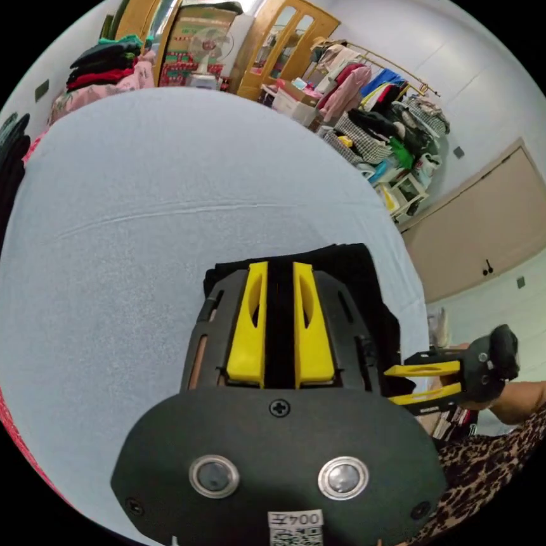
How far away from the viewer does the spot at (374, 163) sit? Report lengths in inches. About 57.5 in.
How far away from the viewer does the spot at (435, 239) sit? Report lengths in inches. About 69.3 in.
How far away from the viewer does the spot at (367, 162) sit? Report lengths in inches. About 56.5 in.
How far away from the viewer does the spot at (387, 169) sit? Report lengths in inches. About 59.2 in.
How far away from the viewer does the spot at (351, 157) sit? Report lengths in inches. About 53.5 in.
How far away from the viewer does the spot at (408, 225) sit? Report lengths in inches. About 81.7 in.
